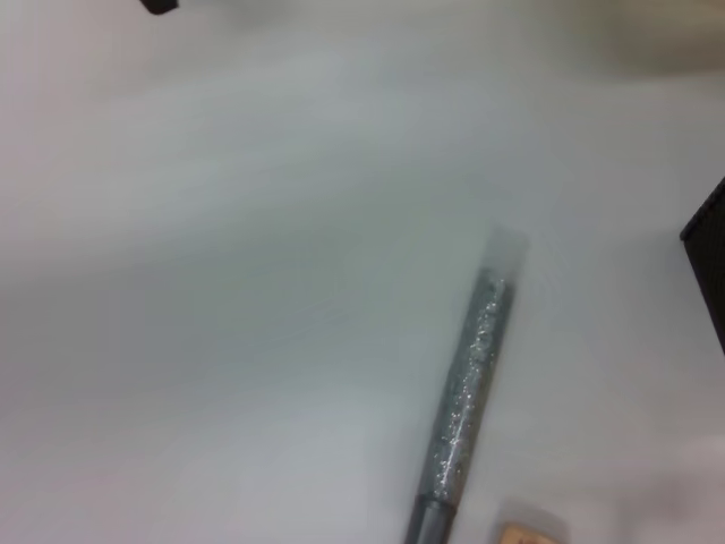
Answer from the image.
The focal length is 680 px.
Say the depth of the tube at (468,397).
Approximately 22.9 centimeters

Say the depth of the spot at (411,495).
Approximately 22.7 centimeters

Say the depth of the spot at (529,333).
Approximately 24.2 centimeters

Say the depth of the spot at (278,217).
Approximately 26.8 centimeters

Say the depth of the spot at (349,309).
Approximately 25.1 centimeters

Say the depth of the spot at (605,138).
Approximately 26.6 centimeters

